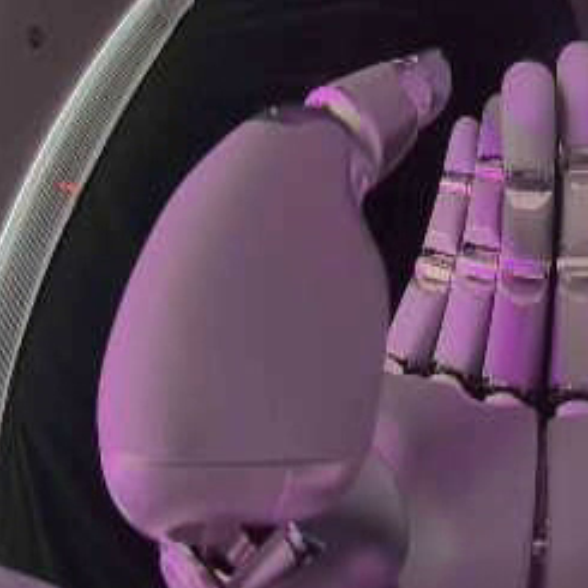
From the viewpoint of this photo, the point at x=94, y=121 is 4.3 ft away.
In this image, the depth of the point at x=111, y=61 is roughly 4.2 ft.
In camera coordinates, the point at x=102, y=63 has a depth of 4.1 ft.
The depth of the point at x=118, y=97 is 4.4 ft.
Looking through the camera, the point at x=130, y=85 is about 4.4 ft away.
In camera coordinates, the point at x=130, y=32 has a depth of 4.2 ft.
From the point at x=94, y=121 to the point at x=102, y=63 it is 0.7 ft.
